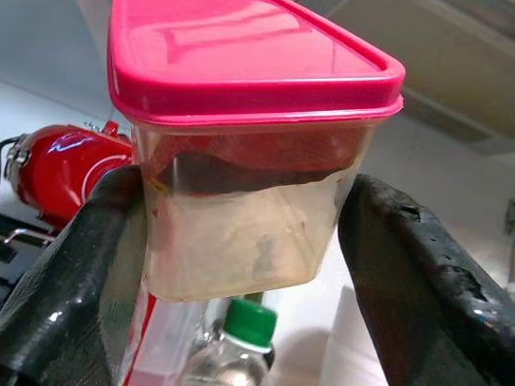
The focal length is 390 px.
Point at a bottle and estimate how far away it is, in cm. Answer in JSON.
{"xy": [231, 361], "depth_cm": 21.8}
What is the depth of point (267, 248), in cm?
10.2
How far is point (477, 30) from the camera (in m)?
0.52
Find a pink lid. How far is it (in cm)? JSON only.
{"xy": [202, 56], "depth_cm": 8.0}
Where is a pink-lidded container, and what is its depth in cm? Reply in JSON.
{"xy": [255, 101], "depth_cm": 6.9}
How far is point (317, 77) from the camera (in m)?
0.07
